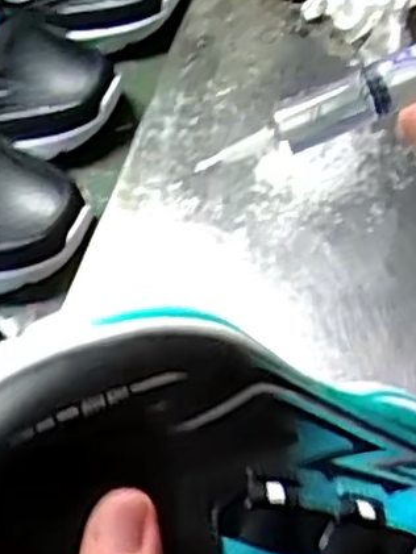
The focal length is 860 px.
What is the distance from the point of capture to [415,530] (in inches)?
10.24

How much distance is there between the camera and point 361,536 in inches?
10.00

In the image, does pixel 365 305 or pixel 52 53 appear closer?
pixel 365 305

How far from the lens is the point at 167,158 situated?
52.6cm

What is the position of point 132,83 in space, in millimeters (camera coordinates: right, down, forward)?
(-51, -133, 607)

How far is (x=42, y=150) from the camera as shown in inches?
21.74

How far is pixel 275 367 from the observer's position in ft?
0.956

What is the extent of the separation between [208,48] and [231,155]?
8.7 cm

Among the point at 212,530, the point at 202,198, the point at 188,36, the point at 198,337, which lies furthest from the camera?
the point at 188,36

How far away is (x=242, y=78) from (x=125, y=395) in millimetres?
356

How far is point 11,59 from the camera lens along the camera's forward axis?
1.805ft

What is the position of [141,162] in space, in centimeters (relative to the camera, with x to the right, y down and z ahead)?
(-4.0, -6.9, 52.8)

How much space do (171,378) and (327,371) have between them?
0.215 meters

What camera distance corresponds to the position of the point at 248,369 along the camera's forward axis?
27.8 cm

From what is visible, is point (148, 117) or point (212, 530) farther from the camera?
point (148, 117)

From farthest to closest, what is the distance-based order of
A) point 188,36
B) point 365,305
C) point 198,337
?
1. point 188,36
2. point 365,305
3. point 198,337

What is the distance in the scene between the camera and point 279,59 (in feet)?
1.847

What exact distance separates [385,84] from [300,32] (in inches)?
12.87

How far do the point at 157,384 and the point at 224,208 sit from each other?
0.874 ft

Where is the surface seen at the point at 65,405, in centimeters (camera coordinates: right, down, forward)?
(-3.8, 3.4, 23.1)

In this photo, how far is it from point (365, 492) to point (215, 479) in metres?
0.050

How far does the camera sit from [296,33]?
0.571m

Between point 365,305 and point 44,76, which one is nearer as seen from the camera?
point 365,305
